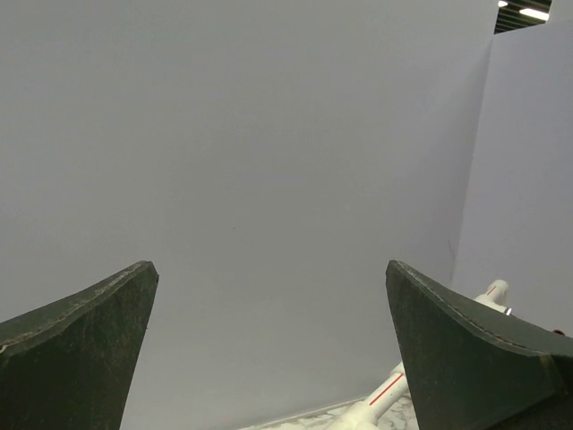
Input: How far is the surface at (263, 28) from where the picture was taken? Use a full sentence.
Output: The distance from the camera to the surface at (263, 28) comes out to 26.7 inches.
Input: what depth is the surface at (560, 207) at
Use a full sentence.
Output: In camera coordinates, the surface at (560, 207) has a depth of 31.5 inches.
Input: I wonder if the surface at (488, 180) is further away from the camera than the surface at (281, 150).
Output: Yes
